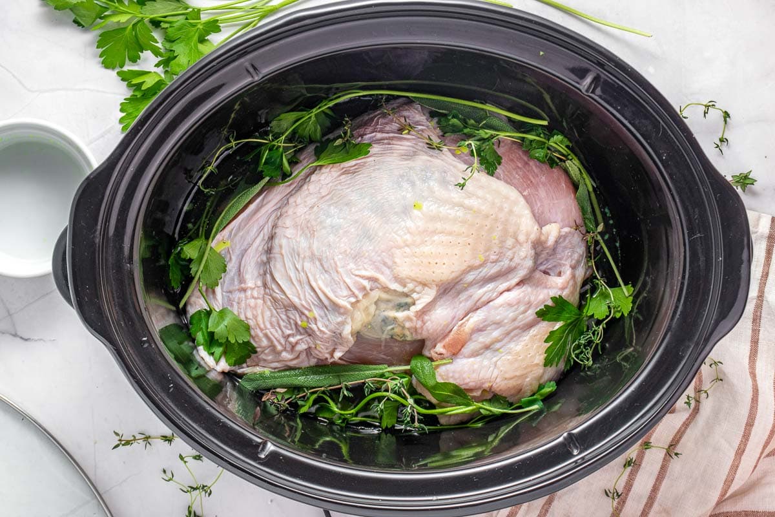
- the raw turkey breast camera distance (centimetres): 53.2
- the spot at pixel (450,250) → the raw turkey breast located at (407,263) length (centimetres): 2.5
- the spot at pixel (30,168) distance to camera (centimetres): 60.4
